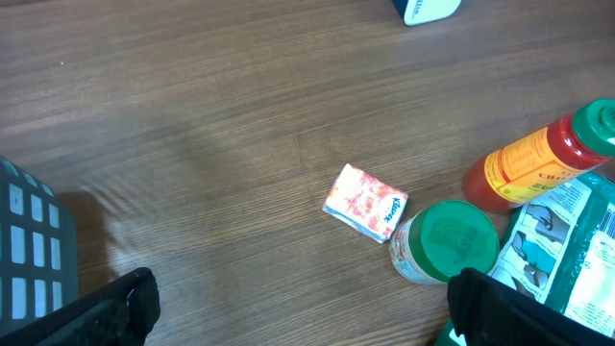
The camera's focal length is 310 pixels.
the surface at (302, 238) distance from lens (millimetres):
325
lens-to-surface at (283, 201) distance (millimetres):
338
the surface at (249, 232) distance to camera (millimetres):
324
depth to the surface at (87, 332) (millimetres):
66
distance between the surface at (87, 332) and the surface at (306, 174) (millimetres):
290
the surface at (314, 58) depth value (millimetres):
410
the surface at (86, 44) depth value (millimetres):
396
